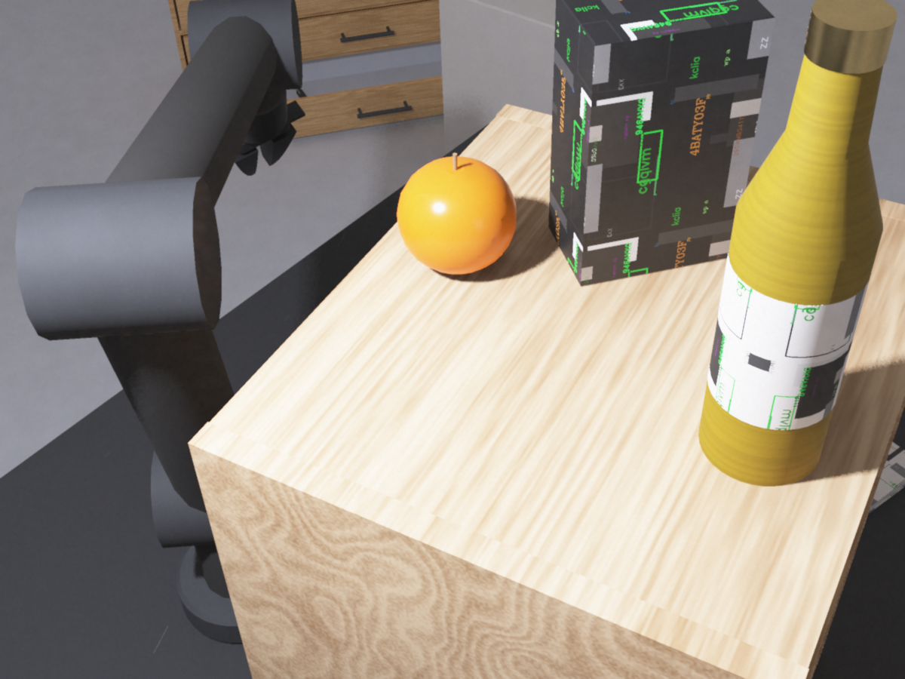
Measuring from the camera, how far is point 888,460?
117.2 cm

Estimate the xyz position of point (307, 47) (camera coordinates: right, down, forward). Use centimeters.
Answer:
(-35.5, -71.6, 282.0)

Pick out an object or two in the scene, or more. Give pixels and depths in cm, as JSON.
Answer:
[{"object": "box", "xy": [652, 130], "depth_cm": 60.7}]

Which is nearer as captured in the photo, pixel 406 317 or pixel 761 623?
pixel 761 623

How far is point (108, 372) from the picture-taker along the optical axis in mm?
2218

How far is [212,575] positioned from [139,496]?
19.3 centimetres

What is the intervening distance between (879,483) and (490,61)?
154.0 centimetres

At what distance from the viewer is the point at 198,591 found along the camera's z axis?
1054 millimetres

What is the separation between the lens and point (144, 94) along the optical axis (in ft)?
9.789

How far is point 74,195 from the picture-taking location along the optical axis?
685 millimetres

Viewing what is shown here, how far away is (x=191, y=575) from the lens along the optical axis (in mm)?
1068

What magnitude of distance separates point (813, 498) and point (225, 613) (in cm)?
63.8

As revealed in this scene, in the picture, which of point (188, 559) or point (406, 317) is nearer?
point (406, 317)

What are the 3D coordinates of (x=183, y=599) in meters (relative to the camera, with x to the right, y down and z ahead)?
(-0.245, 0.237, 1.051)

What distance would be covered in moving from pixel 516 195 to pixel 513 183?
0.013 m

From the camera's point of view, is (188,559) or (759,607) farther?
(188,559)

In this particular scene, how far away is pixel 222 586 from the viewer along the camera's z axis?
1036mm

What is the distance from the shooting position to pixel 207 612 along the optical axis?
3.401ft
